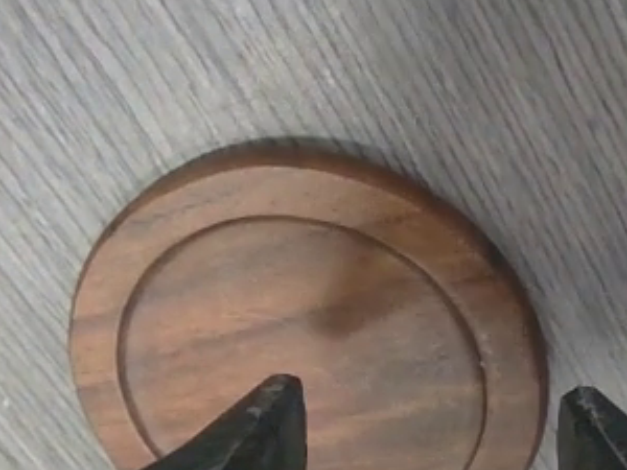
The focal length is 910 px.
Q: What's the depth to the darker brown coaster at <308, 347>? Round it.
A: 0.17 meters
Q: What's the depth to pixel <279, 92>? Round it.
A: 0.15 meters
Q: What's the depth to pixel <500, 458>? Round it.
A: 0.16 meters
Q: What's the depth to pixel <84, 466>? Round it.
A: 0.20 meters
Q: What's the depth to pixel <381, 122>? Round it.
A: 0.15 meters
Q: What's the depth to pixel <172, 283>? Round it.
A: 0.17 meters
